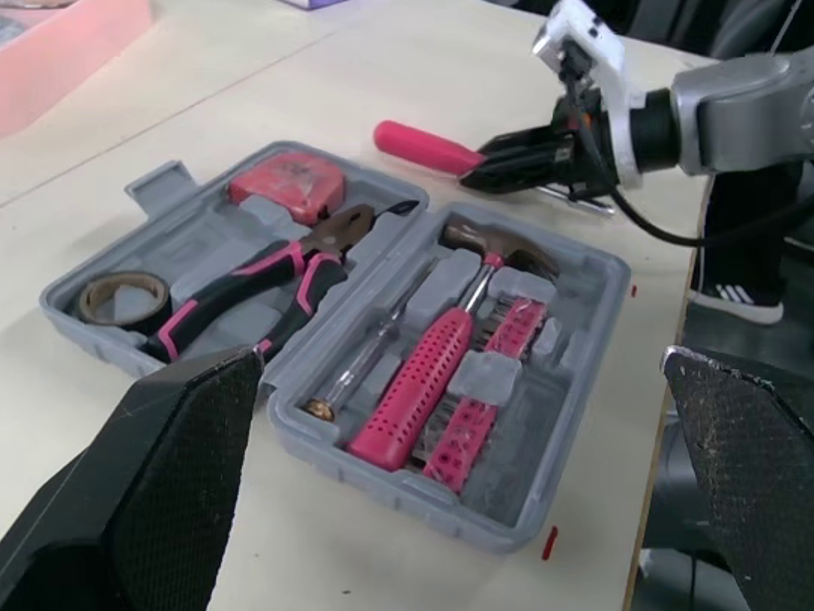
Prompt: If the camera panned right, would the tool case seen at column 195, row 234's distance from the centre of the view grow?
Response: yes

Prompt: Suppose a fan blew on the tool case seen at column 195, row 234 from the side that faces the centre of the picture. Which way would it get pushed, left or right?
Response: left

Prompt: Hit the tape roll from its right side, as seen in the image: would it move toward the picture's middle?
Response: no

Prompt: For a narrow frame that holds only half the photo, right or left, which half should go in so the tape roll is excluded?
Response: right

